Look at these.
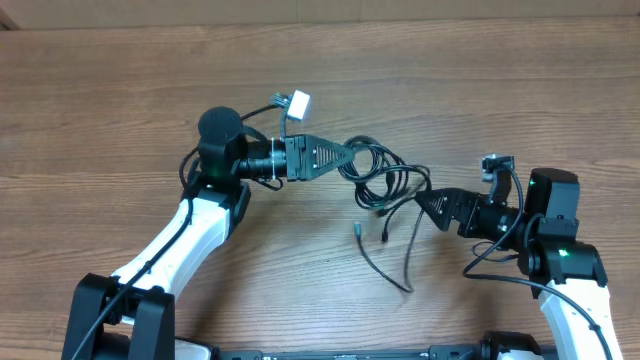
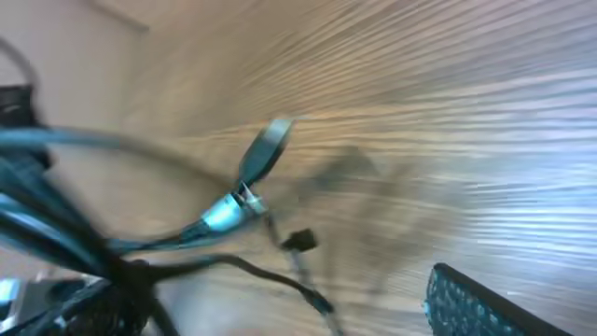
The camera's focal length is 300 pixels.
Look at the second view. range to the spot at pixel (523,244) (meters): 0.187
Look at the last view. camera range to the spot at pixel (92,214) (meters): 0.876
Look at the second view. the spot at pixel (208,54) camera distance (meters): 0.578
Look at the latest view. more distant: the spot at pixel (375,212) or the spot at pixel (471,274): spot at pixel (375,212)
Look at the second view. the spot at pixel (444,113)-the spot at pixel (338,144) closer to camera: spot at pixel (444,113)
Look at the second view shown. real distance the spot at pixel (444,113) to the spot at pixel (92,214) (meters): 0.971
